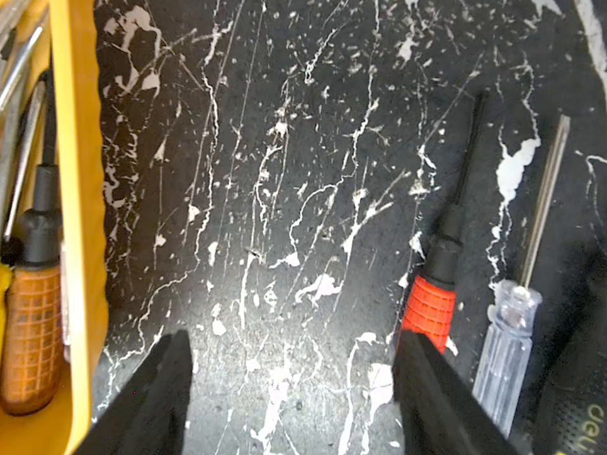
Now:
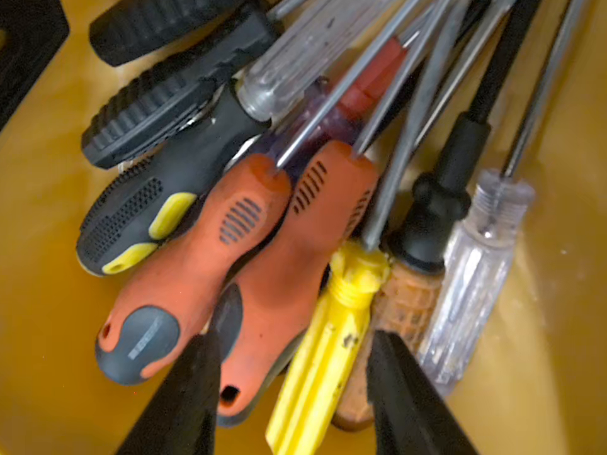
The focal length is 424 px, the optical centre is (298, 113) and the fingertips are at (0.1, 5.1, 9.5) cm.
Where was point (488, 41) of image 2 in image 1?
[38, 120]
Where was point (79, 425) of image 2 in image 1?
out of view
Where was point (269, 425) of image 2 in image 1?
out of view
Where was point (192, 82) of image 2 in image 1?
out of view
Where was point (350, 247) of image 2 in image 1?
out of view
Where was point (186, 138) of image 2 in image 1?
out of view
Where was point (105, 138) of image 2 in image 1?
out of view
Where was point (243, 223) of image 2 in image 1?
out of view
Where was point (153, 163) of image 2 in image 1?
out of view
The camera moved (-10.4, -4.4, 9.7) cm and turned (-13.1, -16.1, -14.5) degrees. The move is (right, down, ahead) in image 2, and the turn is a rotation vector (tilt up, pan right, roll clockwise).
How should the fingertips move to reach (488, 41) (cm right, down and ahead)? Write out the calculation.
In image 1: (38, 120)
Lens distortion: small
Without the rotation = (38, 120) rotated by (13.1, 16.1, 14.5) degrees = (192, -19)
Disparity in x = 192 - 488 = -296 px
Pixels from centre = 192 - 298 = -106 px
Depth = (focal length * move right - pixels from centre * move ahead) / disparity = (424 * (-10.4) - (-106) * 9.7) / (-296) = (-4409.6 - (-1028.2)) / (-296) = -3381.4 / (-296) = 11.4 cm
Right of the camera = (x - centre x) * depth / focal length = (488 - 298) * 11.4 / 424 = 5.1 cm
Down from the camera = (y - centre y) * depth / focal length = (41 - 113) * 11.4 / 424 = -1.9 cm
From the fingertips = (right, down, depth) - fingertips = (5.1, -1.9, 11.4) - (0.1, 5.1, 9.5) = (5.0, -7.0, 1.9) cm
If I closed now, would that point be between the fingertips? no
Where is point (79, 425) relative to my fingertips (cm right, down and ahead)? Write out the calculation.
In image 1: out of view, so can't triangulate
Depth ≈ 12.6 cm
Right of the camera ≈ -6.5 cm
Down from the camera ≈ 8.7 cm
From the fingertips = (right, down, depth) - fingertips = (-6.5, 8.7, 12.6) - (0.1, 5.1, 9.5) = (-6.6, 3.6, 3.1) cm
If I closed now, would that point be between the fingertips? no
